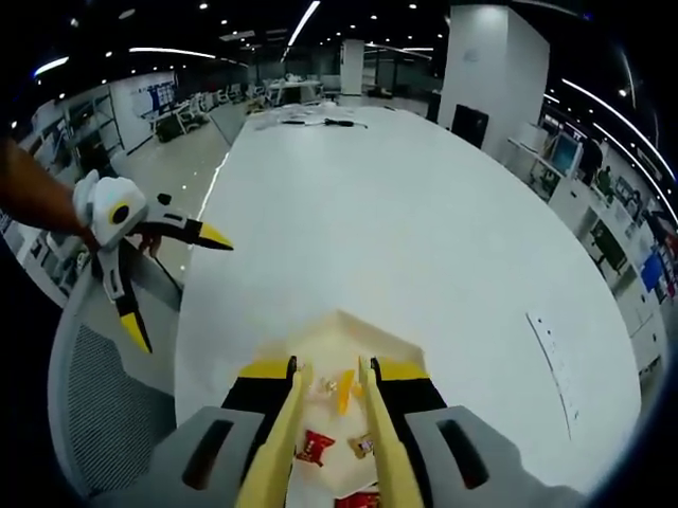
> Quick one: depth of pixel <422, 129>? Roughly is fine. Tell me briefly.
Roughly 101 cm from the viewpoint.
> Pixel <387, 197> or pixel <313, 256>: which one is farther away from the camera? Tell me briefly.
Probably pixel <387, 197>.
> Taking depth into account, what's the distance between pixel <475, 225> and pixel <177, 156>? Roughly is fine. Answer in a sentence.
It's about 472 cm.
> How far away does pixel <290, 213> sit from the point where this was shot? Roughly is fine. Answer in a sentence.
That's 45 cm.
